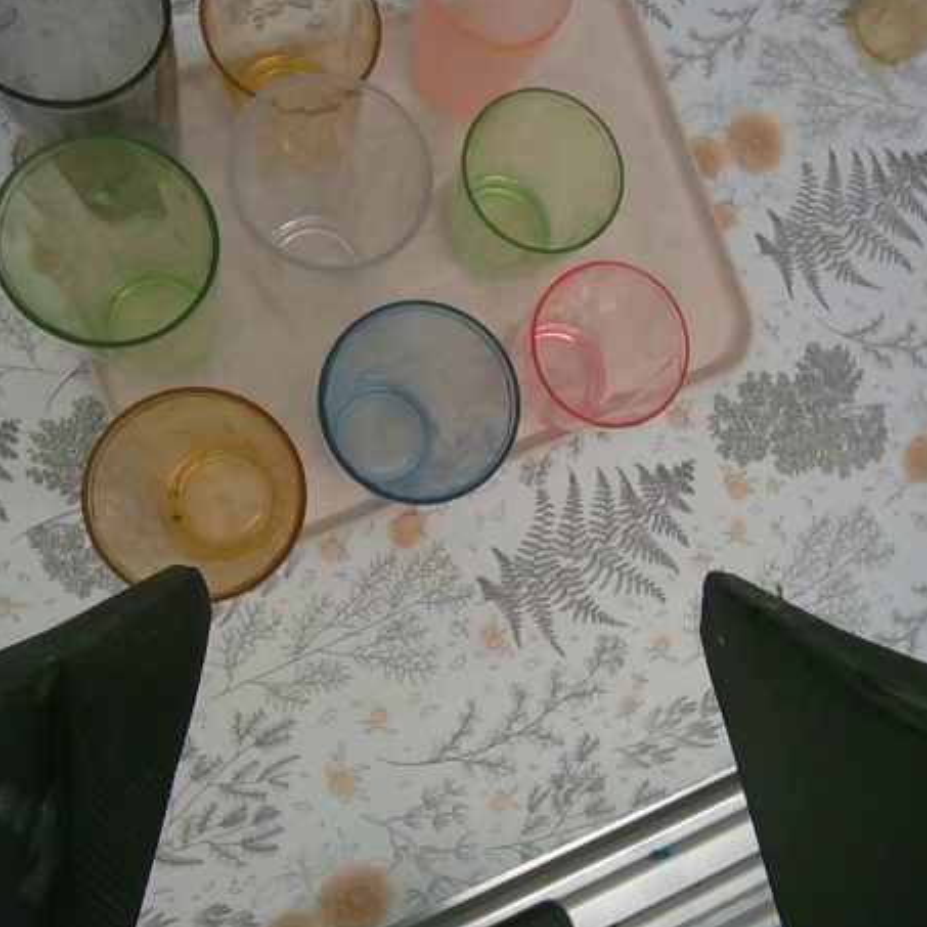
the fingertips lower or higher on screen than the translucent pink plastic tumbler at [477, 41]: Lower.
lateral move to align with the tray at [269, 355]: 103 mm to the left.
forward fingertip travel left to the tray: 263 mm.
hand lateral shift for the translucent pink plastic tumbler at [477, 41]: 11 mm to the right.
